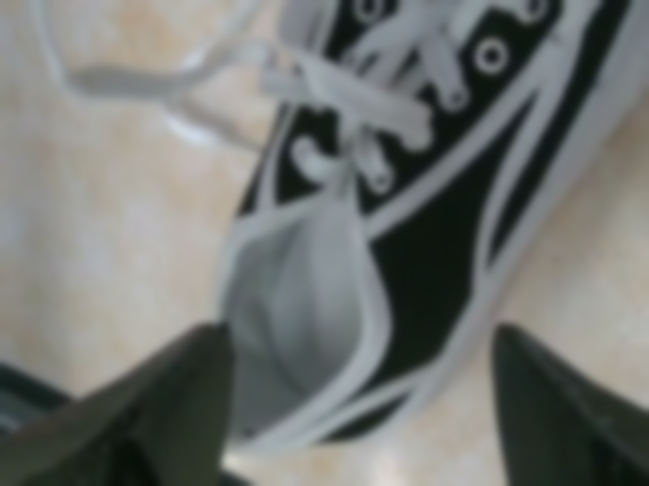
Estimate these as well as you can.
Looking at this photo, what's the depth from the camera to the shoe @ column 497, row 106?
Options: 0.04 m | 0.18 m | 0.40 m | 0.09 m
0.18 m
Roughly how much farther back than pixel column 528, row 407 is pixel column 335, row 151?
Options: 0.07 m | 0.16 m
0.07 m
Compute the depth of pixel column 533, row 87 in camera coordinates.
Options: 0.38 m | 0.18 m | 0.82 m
0.18 m
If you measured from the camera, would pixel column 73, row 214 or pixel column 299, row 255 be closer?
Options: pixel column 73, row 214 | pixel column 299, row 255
pixel column 299, row 255
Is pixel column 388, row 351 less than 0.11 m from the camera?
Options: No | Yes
No
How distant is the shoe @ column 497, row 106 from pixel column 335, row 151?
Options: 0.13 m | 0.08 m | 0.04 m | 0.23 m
0.04 m
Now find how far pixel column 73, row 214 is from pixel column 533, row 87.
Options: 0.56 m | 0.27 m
0.27 m
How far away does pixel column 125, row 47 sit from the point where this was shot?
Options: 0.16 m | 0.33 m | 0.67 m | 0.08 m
0.33 m
